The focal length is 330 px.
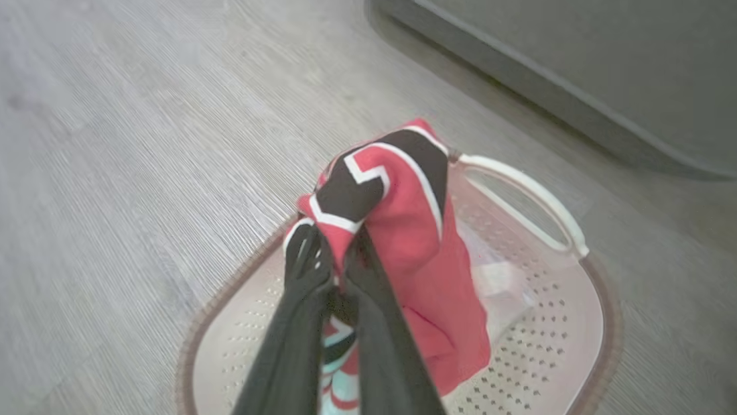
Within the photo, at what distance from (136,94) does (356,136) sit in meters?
0.373

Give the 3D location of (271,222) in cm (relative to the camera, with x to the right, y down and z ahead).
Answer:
(-12.8, 2.0, 42.7)

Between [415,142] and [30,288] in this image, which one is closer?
[415,142]

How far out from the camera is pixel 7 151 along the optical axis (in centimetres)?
47.2

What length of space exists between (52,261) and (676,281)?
80.1 cm

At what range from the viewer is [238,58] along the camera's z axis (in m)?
0.509

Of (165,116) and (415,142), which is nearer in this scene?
(415,142)

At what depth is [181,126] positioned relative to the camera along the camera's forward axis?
475 mm

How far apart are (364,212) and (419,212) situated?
18 mm

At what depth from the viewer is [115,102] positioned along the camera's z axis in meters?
0.491

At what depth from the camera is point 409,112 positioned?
1.544 ft

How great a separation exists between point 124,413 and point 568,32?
616 mm

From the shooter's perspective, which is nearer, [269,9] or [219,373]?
[219,373]

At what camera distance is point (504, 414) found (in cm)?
26.7

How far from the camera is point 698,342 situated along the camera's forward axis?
14.81 inches

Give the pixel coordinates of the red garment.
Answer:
(418, 245)

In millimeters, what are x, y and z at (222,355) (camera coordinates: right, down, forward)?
(-122, 123, 269)

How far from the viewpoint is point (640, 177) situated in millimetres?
432

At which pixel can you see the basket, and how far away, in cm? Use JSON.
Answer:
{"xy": [551, 339], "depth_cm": 28.2}
